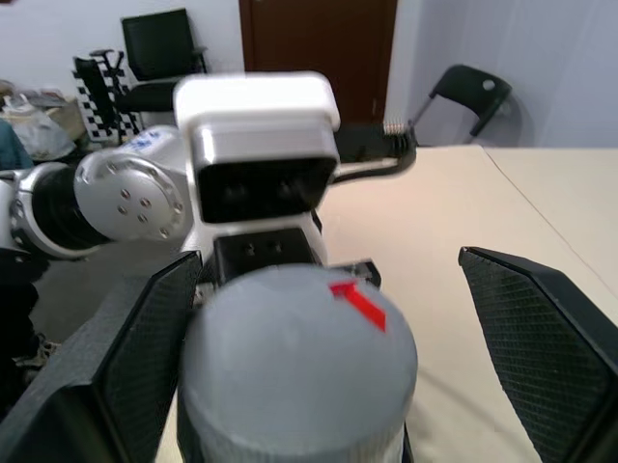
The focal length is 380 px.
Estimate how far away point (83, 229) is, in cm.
23.6
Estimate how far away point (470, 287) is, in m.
0.10
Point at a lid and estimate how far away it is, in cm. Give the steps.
Location: (298, 363)
Edges: (182, 364), (416, 364)
Apparent span = 416 - 182 = 234 px
Real span: about 4.7 cm
Depth = focal length * real span / apparent span = 380 * 4.7 / 234 = 7.6 cm
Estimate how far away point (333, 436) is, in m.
0.06
